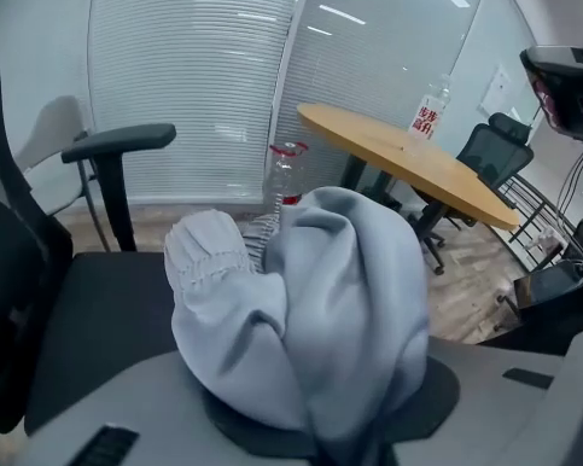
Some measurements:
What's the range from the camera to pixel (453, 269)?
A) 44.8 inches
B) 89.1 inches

A)

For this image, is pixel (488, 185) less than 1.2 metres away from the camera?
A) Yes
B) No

A)

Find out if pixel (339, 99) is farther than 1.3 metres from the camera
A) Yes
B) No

B)

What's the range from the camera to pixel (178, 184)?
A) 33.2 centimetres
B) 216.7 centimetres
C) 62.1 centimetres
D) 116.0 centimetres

D)

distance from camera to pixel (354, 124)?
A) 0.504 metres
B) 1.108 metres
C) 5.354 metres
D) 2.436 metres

A)

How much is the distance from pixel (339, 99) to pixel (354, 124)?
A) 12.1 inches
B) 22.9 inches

B)

